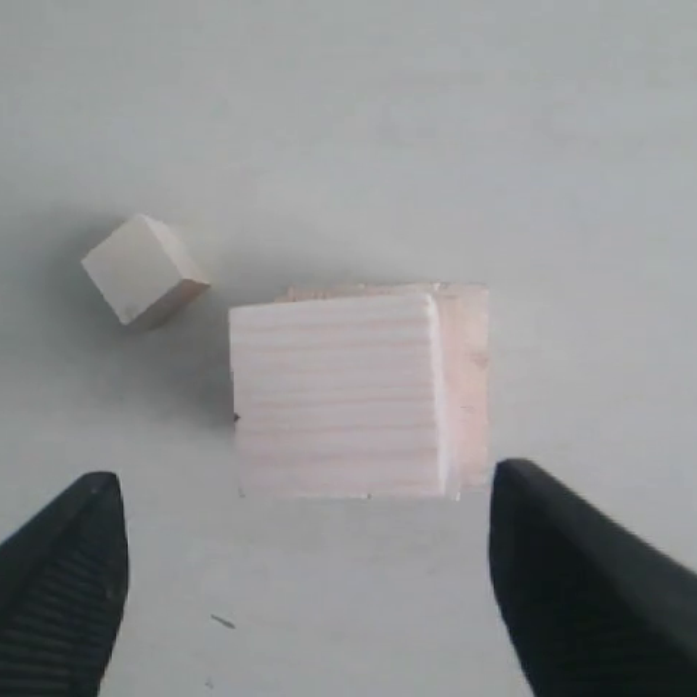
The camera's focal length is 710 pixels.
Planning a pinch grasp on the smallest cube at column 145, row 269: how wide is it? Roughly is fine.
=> 5 cm
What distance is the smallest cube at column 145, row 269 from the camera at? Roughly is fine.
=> 35 cm
